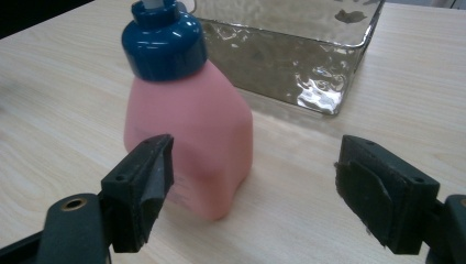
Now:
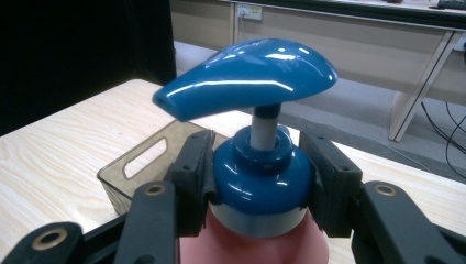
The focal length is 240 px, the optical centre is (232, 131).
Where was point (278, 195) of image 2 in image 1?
moved
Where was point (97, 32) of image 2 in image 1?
out of view
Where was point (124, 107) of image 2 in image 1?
out of view
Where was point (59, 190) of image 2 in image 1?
[95, 55]
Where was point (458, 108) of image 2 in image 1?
out of view
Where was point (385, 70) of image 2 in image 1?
out of view
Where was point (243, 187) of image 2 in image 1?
moved
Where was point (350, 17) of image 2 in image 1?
out of view
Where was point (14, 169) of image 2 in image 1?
[48, 47]
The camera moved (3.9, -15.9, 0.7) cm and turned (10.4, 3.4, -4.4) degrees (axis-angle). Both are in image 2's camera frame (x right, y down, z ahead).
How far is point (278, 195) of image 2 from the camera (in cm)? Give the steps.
Same point in image 1: it moved, so can't triangulate
Depth by eye ≈ 7.6 cm
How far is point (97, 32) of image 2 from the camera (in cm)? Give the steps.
Same point in image 1: out of view, so can't triangulate
Depth by eye ≈ 117.8 cm
